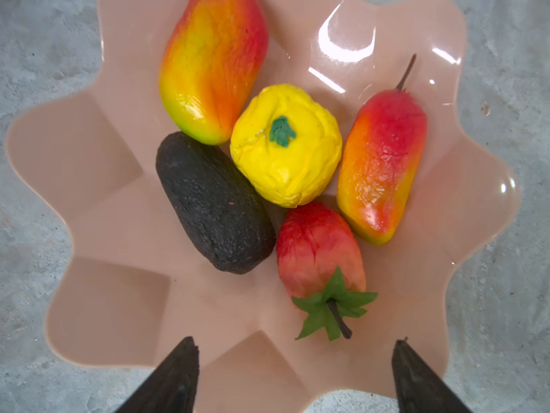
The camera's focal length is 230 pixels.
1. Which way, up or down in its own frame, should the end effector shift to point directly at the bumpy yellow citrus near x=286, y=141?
Up
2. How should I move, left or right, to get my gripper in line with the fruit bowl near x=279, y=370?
Left
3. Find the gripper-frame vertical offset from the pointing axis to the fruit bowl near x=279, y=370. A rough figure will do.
Down by 6 cm
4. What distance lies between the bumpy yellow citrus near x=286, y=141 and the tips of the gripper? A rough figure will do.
Roughly 9 cm
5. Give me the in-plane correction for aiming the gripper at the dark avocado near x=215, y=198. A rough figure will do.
Left by 5 cm; up by 4 cm
